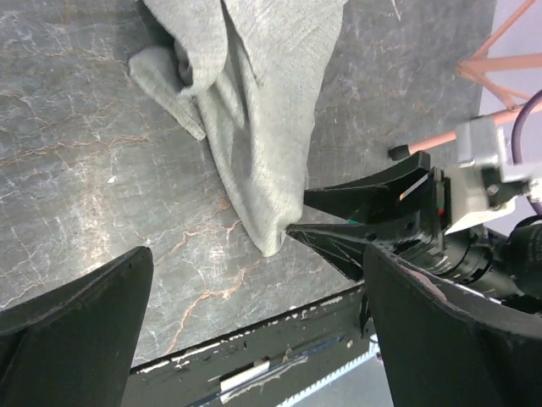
Input: Tell me whether the cloth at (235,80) is left or right of the end effector.
Output: left
Input: From the fingertips, how far forward (along the gripper axis) is the cloth, in centimetres? Round it. Don't use digits.
Output: seventeen centimetres
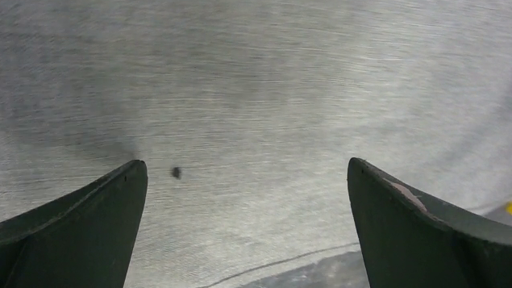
Input: From the fingertips, how far forward (along the gripper axis) is the cloth at (247,56), in centimetres? Round it. Don't use digits.
Output: four centimetres
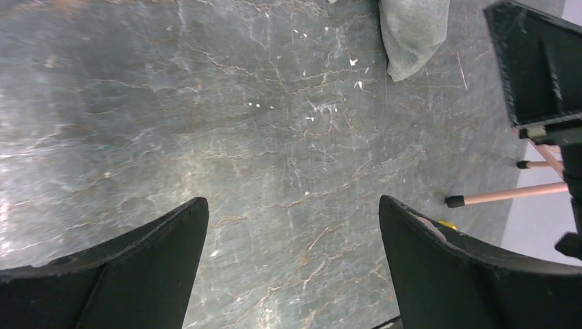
Input: From the fingertips, how far forward (along the gripper axis) is the cloth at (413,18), in centimetres? Round it. Don't use digits.
Output: nineteen centimetres
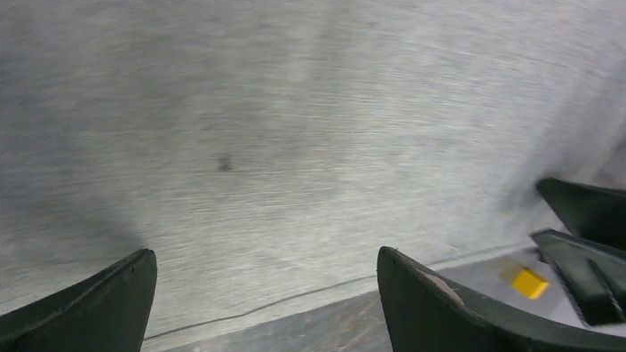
Input: From the fingertips, how far forward (along the gripper axis) is the yellow cube, in centimetres? Round it. Don't use digits.
Output: thirteen centimetres
